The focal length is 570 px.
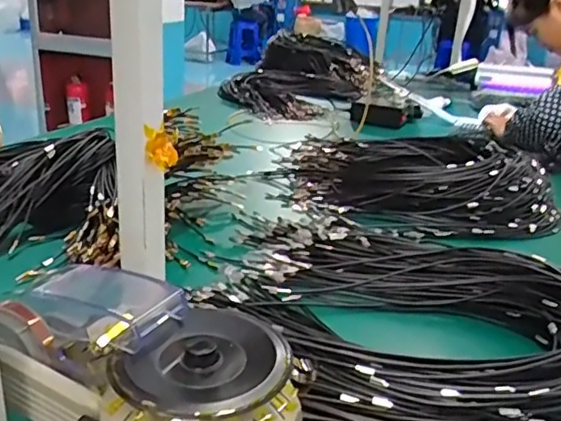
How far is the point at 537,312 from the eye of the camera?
66.8 cm

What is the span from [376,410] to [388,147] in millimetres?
875

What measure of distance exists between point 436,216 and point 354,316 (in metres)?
0.362

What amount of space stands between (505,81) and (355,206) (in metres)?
1.389

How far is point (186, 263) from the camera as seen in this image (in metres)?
0.815

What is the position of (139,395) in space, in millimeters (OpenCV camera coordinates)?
(-83, 109, 334)

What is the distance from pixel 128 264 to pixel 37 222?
1.398 feet

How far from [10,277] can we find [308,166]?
0.649 m

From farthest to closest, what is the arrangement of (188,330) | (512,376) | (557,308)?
(557,308), (512,376), (188,330)

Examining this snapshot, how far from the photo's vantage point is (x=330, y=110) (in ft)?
6.179

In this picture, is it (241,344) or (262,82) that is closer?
(241,344)

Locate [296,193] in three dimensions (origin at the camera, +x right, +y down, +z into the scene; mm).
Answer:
(31, -34, 1114)

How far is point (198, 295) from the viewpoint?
66.6 cm

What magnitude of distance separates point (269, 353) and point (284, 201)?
0.712 m

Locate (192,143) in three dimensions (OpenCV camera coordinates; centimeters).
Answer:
(-15.9, -12.0, 102.6)

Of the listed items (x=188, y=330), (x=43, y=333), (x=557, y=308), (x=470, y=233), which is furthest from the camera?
(x=470, y=233)

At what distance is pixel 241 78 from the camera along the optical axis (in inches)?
83.62

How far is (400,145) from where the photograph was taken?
1.281 m

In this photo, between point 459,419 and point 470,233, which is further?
point 470,233

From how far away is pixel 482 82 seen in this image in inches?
90.57

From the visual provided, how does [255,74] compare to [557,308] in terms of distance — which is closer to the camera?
[557,308]

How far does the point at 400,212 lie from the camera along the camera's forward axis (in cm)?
101.6

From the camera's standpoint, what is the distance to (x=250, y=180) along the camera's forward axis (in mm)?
1170
